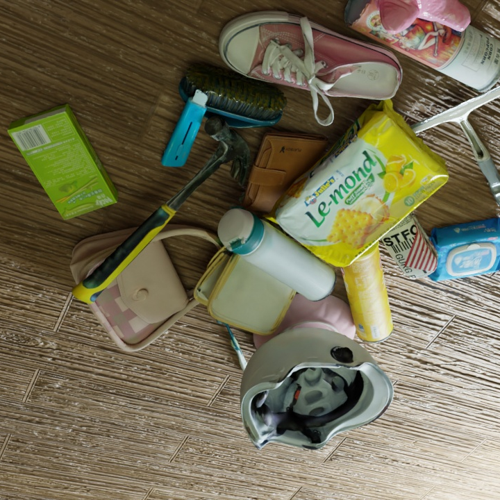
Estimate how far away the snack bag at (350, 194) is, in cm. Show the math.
Edges: (296, 241), (416, 135)
Actual span parallel to the image plane ≈ 23.2 cm
Apparent span = √((416 - 296)² + (241 - 135)²) = 160 px
Focal length ≈ 640 px
Distance = focal length × actual span / apparent span = 640 × 23.2 / 160 = 92.8 cm
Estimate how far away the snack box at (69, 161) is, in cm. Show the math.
Edges: (35, 114), (90, 212)
Actual span parallel to the image plane ≈ 15.6 cm
Apparent span = √((90 - 35)² + (212 - 114)²) = 112 px
Distance = focal length × actual span / apparent span = 640 × 15.6 / 112 = 89.1 cm
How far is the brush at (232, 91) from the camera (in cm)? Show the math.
Edges: (180, 80), (282, 115)
Actual span parallel to the image plane ≈ 14.4 cm
Apparent span = √((282 - 180)² + (115 - 80)²) = 108 px
Distance = focal length × actual span / apparent span = 640 × 14.4 / 108 = 85.3 cm
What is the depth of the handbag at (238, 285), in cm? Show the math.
Edges: (203, 272), (280, 321)
Actual span parallel to the image plane ≈ 14.8 cm
Apparent span = √((280 - 203)² + (321 - 272)²) = 91 px
Distance = focal length × actual span / apparent span = 640 × 14.8 / 91 = 104.1 cm
